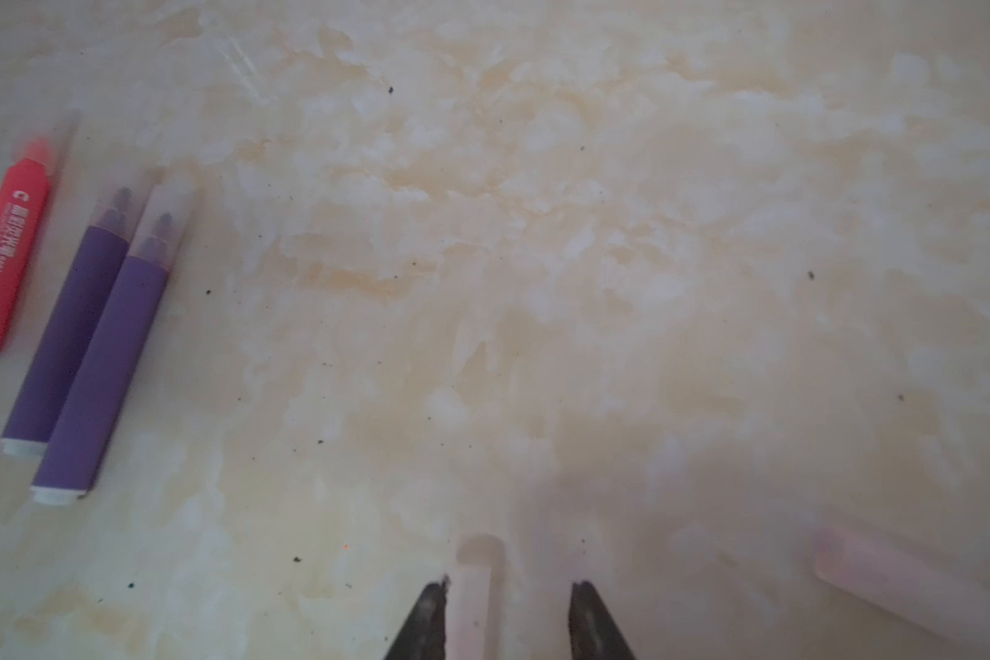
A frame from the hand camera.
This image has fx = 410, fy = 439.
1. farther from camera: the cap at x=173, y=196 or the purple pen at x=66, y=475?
cap
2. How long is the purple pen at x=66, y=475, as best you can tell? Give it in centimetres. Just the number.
14.3
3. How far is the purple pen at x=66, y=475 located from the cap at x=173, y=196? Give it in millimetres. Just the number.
126
